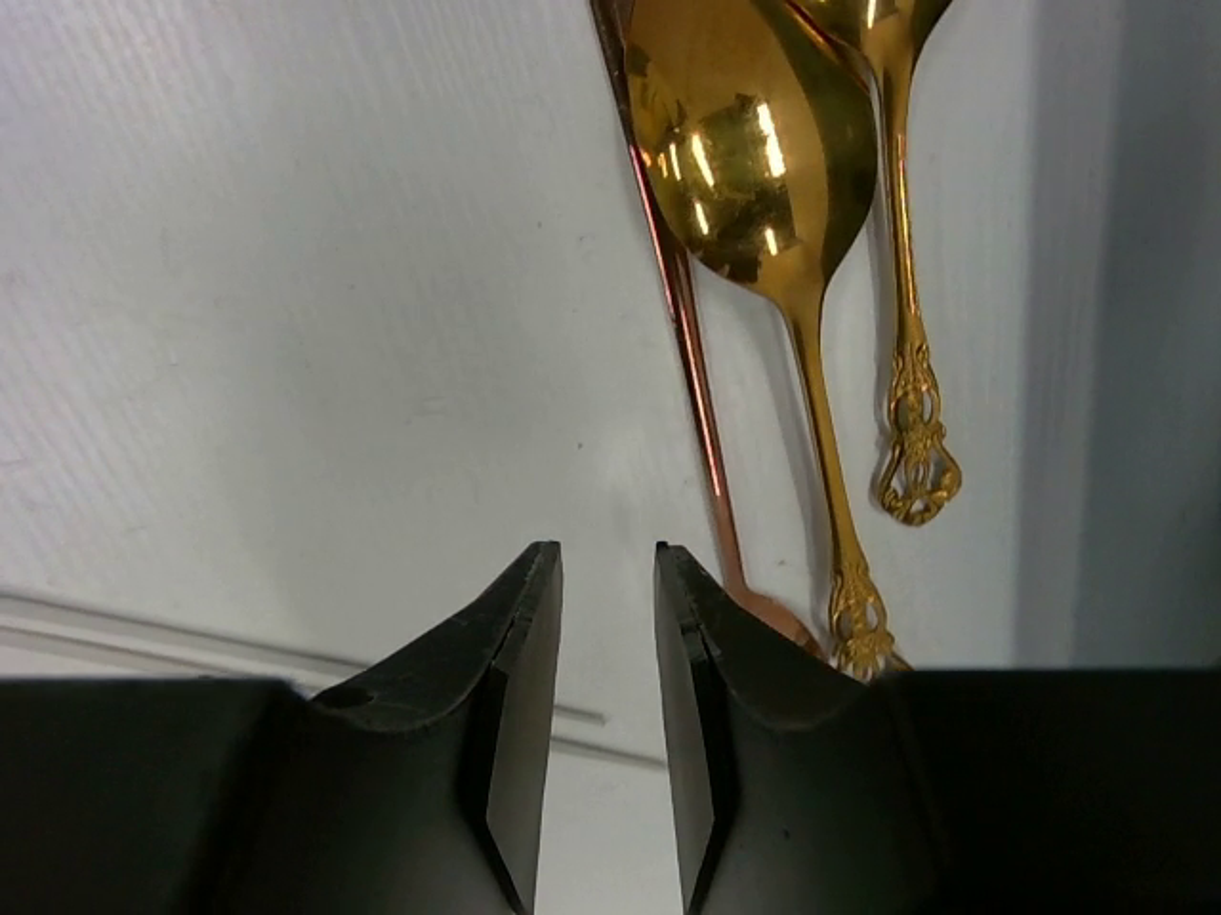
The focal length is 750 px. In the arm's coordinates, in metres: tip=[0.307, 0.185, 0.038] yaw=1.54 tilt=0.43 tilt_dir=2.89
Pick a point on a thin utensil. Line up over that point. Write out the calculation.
Thin utensil: at (607, 39)
Going straight down, the gripper lands at: (591, 478)
Error right in the image: about 0.005 m
Error up in the image: about 0.093 m
Image right, in the arm's axes = (cos(yaw), sin(yaw)) = (cos(1.54), sin(1.54)) = (0.031, 1.000)
Image up, in the arm's axes = (-sin(yaw), cos(yaw)) = (-1.000, 0.031)
Move = error right * image right + error up * image up = 0.005 * (0.031, 1.000) + 0.093 * (-1.000, 0.031) = (-0.093, 0.008) m
Target = tip + move = (0.307, 0.185) + (-0.093, 0.008) = (0.214, 0.193) m
Length of the move = sqrt((-0.093)^2 + 0.008^2) = 0.093 m
Lined up to begin with (within 0.02 m)? 0.093 >= 0.02, so no
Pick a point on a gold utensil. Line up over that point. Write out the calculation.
Gold utensil: at (752, 122)
Going straight down, the gripper lands at: (591, 478)
Error right in the image: about 0.031 m
Error up in the image: about 0.079 m
Image right, in the arm's axes = (cos(yaw), sin(yaw)) = (cos(1.54), sin(1.54)) = (0.031, 1.000)
Image up, in the arm's axes = (-sin(yaw), cos(yaw)) = (-1.000, 0.031)
Move = error right * image right + error up * image up = 0.031 * (0.031, 1.000) + 0.079 * (-1.000, 0.031) = (-0.078, 0.033) m
Target = tip + move = (0.307, 0.185) + (-0.078, 0.033) = (0.229, 0.218) m
Length of the move = sqrt((-0.078)^2 + 0.033^2) = 0.085 m
Lined up to begin with (within 0.02 m)? 0.085 >= 0.02, so no
